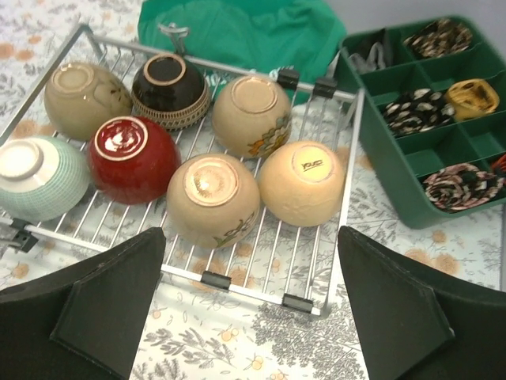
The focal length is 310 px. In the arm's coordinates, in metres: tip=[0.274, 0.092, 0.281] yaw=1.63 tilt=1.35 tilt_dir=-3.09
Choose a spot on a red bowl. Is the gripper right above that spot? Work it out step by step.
Red bowl: at (134, 157)
Where the gripper would land: (244, 298)
Error right in the picture ≈ -0.125 m
Error up in the picture ≈ 0.140 m
Picture right, in the arm's axes = (cos(yaw), sin(yaw)) = (cos(1.63), sin(1.63)) = (-0.059, 0.998)
Picture up, in the arm's axes = (-sin(yaw), cos(yaw)) = (-0.998, -0.059)
Move = error right × picture right + error up × picture up = -0.125 × (-0.059, 0.998) + 0.140 × (-0.998, -0.059) = (-0.132, -0.133) m
New position = tip + move = (0.274, 0.092) + (-0.132, -0.133) = (0.142, -0.041) m
Length of the move = √((-0.132)² + (-0.133)²) = 0.187 m
Lined up (within 0.02 m)? 0.187 ≥ 0.02, so no
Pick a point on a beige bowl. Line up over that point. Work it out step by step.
Beige bowl: at (303, 174)
Where the gripper would land: (244, 298)
Error right in the picture ≈ 0.061 m
Error up in the picture ≈ 0.125 m
Picture right, in the arm's axes = (cos(yaw), sin(yaw)) = (cos(1.63), sin(1.63)) = (-0.059, 0.998)
Picture up, in the arm's axes = (-sin(yaw), cos(yaw)) = (-0.998, -0.059)
Move = error right × picture right + error up × picture up = 0.061 × (-0.059, 0.998) + 0.125 × (-0.998, -0.059) = (-0.128, 0.054) m
New position = tip + move = (0.274, 0.092) + (-0.128, 0.054) = (0.146, 0.146) m
Length of the move = √((-0.128)² + 0.054²) = 0.139 m
Lined up to begin with (within 0.02 m)? 0.139 ≥ 0.02, so no
